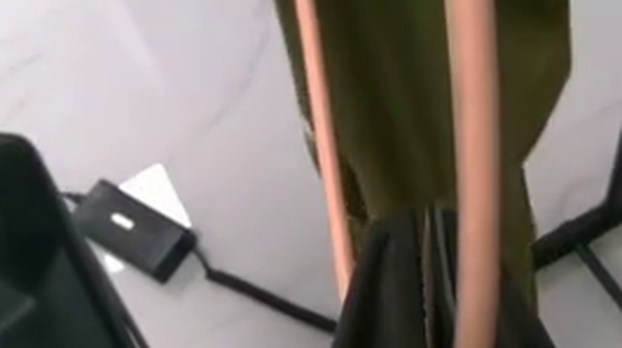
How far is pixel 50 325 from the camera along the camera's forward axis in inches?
16.50

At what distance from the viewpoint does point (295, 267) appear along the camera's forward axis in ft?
3.929

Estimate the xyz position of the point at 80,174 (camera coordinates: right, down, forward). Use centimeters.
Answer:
(-40.7, 0.2, 137.4)

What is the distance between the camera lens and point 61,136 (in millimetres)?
1423

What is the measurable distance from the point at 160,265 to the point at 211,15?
54.0cm

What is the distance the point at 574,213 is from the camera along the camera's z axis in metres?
1.146

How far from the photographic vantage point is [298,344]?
1132mm

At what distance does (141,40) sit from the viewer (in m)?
1.507

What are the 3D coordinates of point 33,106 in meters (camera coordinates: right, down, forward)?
(-0.520, -0.125, 1.475)

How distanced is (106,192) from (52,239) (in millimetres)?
880

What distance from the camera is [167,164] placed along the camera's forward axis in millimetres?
1347

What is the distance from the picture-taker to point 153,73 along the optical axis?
146.0cm

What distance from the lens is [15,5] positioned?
63.91 inches

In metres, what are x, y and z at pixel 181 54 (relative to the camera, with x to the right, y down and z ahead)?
(-0.243, -0.222, 1.471)

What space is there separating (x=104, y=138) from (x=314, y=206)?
426 mm
